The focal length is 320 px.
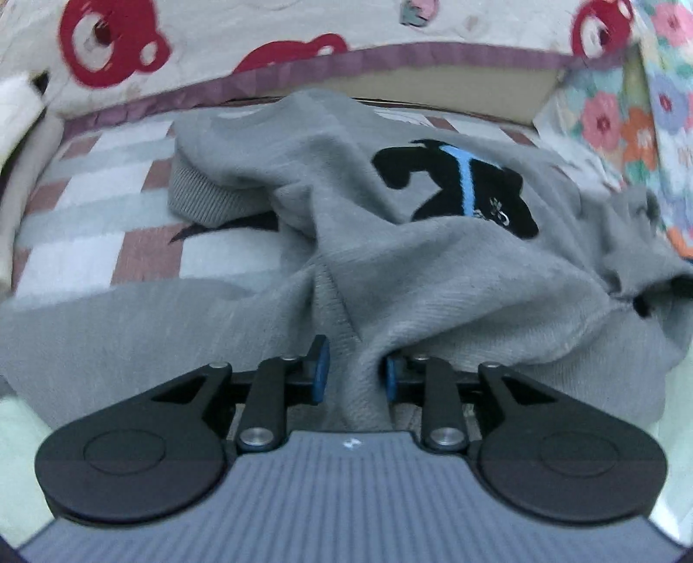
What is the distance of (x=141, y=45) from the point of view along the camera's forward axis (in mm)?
347

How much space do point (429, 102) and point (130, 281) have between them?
22.49 inches

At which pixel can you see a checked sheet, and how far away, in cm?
(100, 225), 26.7 cm

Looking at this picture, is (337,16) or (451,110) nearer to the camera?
(337,16)

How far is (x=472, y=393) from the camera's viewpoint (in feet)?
0.291

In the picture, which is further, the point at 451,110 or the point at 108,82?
the point at 451,110

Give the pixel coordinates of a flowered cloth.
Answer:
[628,130]

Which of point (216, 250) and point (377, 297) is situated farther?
point (216, 250)

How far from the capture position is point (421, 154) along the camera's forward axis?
0.971 feet

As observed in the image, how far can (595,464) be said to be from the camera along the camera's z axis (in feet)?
0.142

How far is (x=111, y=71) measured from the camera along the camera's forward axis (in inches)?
14.08

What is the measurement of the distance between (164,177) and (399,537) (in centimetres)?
39.7

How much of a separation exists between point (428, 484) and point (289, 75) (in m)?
0.564

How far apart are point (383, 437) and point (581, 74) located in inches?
32.51

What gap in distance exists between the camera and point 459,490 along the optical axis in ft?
0.153

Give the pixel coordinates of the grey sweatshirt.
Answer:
(433, 269)

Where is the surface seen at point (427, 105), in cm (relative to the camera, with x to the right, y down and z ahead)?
(14.7, -32.3, 55.3)

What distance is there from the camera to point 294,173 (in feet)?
0.763

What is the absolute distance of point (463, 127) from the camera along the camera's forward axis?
520 mm

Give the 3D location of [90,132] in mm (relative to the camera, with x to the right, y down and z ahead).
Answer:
(-457, -248, 394)
